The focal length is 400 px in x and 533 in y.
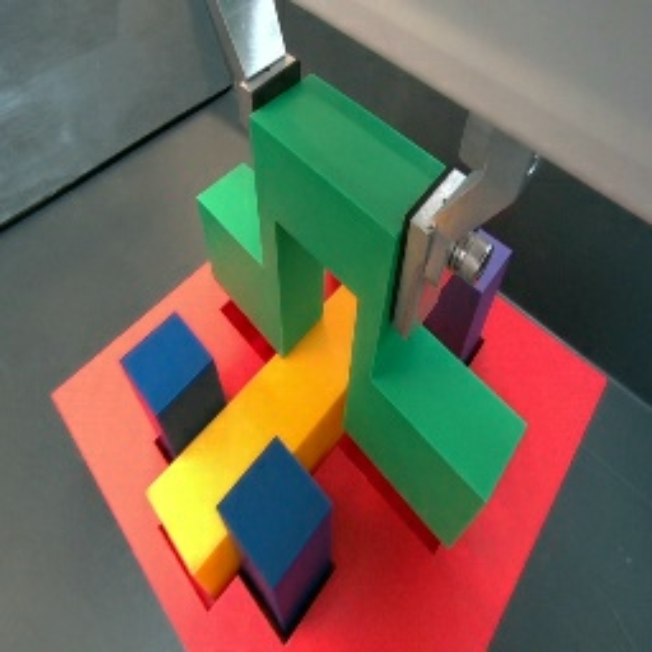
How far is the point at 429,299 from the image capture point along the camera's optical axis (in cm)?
12.8

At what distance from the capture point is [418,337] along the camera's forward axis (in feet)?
0.524

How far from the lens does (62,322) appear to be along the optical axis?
31.9cm

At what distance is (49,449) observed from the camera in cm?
26.8

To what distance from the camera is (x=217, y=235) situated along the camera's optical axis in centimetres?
19.5

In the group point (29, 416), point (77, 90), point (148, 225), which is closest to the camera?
point (29, 416)

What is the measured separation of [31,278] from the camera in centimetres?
34.1

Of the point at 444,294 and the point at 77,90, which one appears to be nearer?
the point at 444,294

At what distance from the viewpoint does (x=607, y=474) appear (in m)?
0.257

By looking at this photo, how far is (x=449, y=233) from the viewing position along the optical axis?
0.339 feet

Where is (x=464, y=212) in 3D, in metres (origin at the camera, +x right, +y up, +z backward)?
(0.037, 0.021, -0.100)

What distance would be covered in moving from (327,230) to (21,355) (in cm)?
29.4

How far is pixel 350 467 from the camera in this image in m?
0.205

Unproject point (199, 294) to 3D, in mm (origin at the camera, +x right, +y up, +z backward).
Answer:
(-78, 16, -261)

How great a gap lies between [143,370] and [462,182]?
0.136 m

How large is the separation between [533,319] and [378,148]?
0.819 ft

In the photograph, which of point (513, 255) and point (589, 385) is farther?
point (513, 255)

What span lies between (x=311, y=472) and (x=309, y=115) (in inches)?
5.31

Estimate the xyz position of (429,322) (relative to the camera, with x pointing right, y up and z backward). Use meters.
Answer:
(0.062, 0.001, -0.223)

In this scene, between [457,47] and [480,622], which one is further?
[480,622]

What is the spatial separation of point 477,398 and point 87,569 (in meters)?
0.230

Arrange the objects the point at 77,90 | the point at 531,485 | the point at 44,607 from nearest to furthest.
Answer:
the point at 531,485, the point at 44,607, the point at 77,90

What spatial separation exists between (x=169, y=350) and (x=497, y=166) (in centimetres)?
14.0
